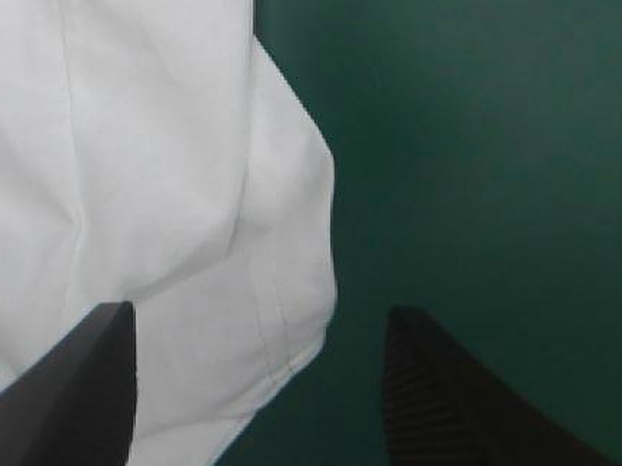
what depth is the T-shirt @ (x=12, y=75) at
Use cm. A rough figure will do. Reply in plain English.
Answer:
Its depth is about 20 cm.
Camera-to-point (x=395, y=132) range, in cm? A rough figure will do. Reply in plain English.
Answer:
Around 22 cm.
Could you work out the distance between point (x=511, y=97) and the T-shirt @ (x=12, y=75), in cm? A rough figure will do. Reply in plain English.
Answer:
About 15 cm apart.
